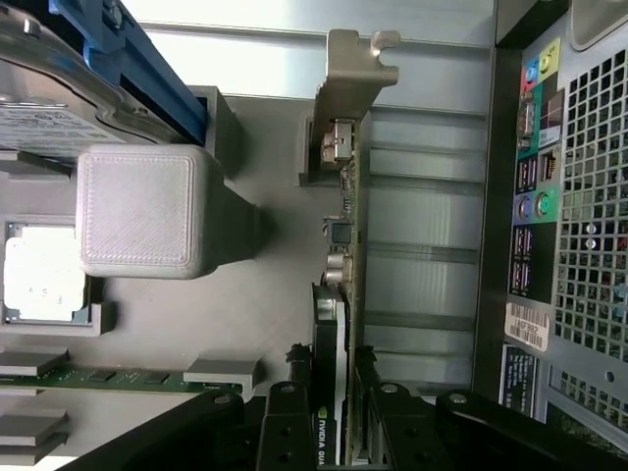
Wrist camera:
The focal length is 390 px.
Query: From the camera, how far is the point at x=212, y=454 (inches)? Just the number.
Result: 3.6
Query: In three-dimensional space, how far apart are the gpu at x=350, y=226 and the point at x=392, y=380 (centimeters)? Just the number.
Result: 12.1
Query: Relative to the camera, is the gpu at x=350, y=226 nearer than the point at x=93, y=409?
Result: Yes.
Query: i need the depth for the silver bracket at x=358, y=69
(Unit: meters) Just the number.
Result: 0.099
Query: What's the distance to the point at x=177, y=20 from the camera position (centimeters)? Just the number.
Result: 22.5
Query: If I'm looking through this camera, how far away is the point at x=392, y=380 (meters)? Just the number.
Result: 0.224
